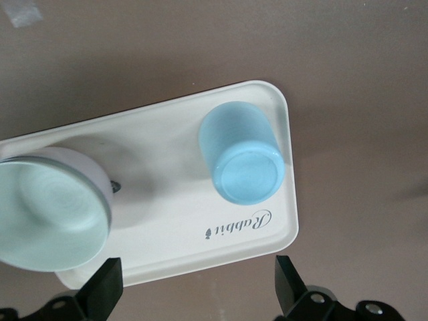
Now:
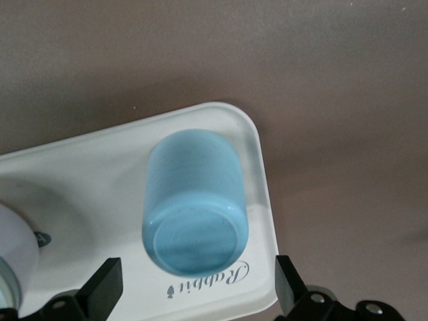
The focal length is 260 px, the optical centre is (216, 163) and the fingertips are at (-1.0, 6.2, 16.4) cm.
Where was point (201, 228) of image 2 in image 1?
[254, 167]
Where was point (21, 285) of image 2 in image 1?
[112, 214]
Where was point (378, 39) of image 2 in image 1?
[384, 32]
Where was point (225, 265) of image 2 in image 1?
[267, 196]
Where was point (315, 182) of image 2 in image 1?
[328, 146]
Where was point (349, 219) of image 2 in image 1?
[353, 178]
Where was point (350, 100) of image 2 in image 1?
[359, 80]
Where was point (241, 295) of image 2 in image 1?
[263, 238]
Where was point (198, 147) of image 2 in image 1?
[245, 113]
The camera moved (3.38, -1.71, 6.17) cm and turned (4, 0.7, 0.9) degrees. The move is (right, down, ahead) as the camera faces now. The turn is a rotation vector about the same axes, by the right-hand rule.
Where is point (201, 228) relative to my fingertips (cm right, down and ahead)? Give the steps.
Same point in image 1: (254, 167)
Lens distortion: small
Corrected for the turn = (254, 167) rotated by (-4, -0.7, -0.9) degrees = (251, 185)
Parallax in x = 251 − 201 = 50 px
Pixels from centre = 251 − 216 = 35 px
Depth = (focal length × move right − pixels from centre × move ahead) / parallax = (260 × 3.38 − 35 × 6.17) / 50 = (878.8 − 215.95) / 50 = 662.85 / 50 = 13.3 cm
Right of the camera = (x − centre x) × depth / focal length = (201 − 216) × 13.3 / 260 = -0.8 cm
Down from the camera = (y − centre y) × depth / focal length = (228 − 163) × 13.3 / 260 = 3.3 cm
From the fingertips = (right, down, depth) − fingertips = (-0.8, 3.3, 13.3) − (-1.0, 6.2, 16.4) = (0.2, -2.9, -3.1) cm
Between the fingers? no
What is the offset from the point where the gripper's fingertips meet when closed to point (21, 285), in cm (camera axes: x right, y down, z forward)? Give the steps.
Same point in image 1: (112, 214)
Lens distortion: small
Corrected for the turn = (112, 214) rotated by (-4, -0.7, -0.9) degrees = (108, 235)
Parallax in x = 108 − 21 = 87 px
Pixels from centre = 108 − 216 = -108 px
Depth = (focal length × move right − pixels from centre × move ahead) / parallax = (260 × 3.38 − (-108) × 6.17) / 87 = (878.8 − (-666.36)) / 87 = 1545.16 / 87 = 17.8 cm
Right of the camera ≈ -13.5 cm
Down from the camera ≈ 8.4 cm
From the fingertips = (right, down, depth) − fingertips = (-13.5, 8.4, 17.8) − (-1.0, 6.2, 16.4) = (-12.5, 2.2, 1.4) cm
Between the fingers? no
